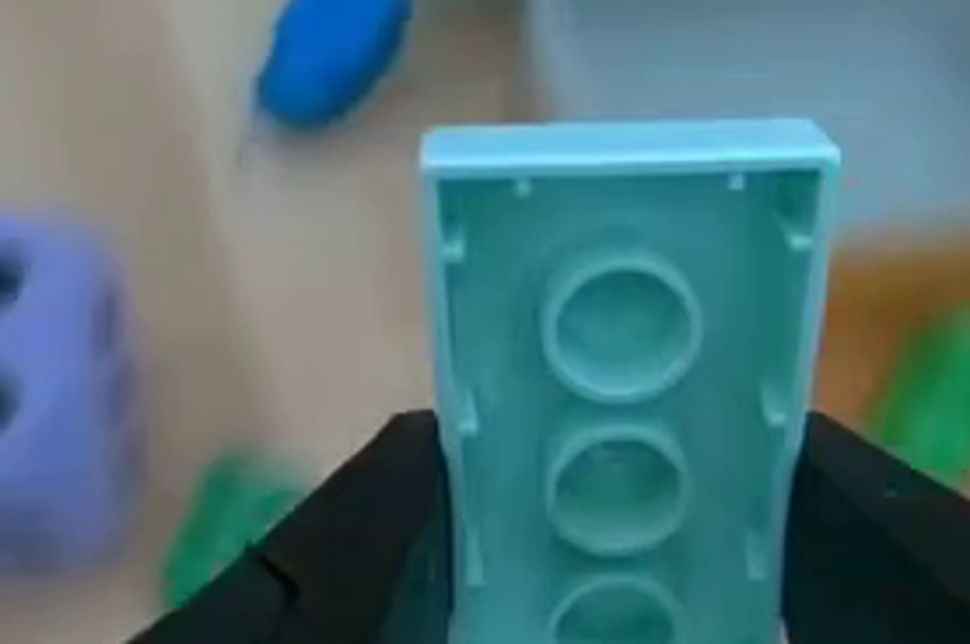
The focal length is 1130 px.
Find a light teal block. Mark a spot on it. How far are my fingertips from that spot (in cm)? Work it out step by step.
Where the fingertips would meet: at (605, 457), depth ≈ 10.9 cm
Light teal block: at (621, 435), depth ≈ 9.3 cm
Ahead = object depth - fingertip depth = 9.3 - 10.9 = -1.6 cm
Right of the fingertips ≈ 0.0 cm
Down from the fingertips ≈ -0.4 cm
Total distance = √(ahead² + right² + down²) = √((-1.6)² + 0.0² + (-0.4)²) = 1.6 cm
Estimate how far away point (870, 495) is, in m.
0.084
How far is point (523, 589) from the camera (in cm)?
10.2
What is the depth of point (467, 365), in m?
0.093
